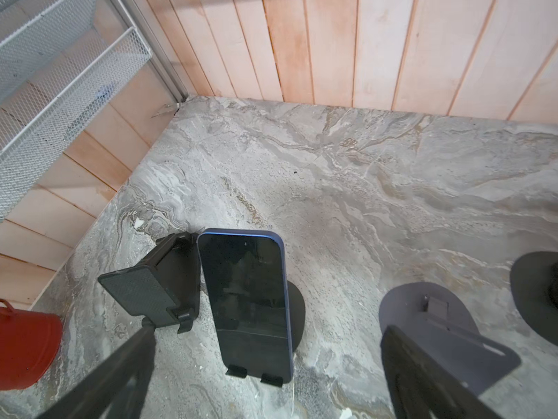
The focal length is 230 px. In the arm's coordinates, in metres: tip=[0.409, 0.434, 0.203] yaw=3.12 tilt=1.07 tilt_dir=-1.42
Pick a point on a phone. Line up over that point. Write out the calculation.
Phone: at (242, 262)
Going straight down, the gripper lands at: (323, 359)
Offset right in the image ≈ -0.043 m
Offset up in the image ≈ 0.058 m
Image right, in the arm's axes = (cos(yaw), sin(yaw)) = (cos(3.12), sin(3.12)) = (-1.000, 0.022)
Image up, in the arm's axes = (-sin(yaw), cos(yaw)) = (-0.022, -1.000)
Move = offset right × image right + offset up × image up = -0.043 × (-1.000, 0.022) + 0.058 × (-0.022, -1.000) = (0.042, -0.059) m
Goal = tip + move = (0.409, 0.434) + (0.042, -0.059) = (0.451, 0.375) m
Length of the move = √(0.042² + (-0.059)²) = 0.072 m
Already lined up (within 0.02 m)? 0.072 ≥ 0.02, so no
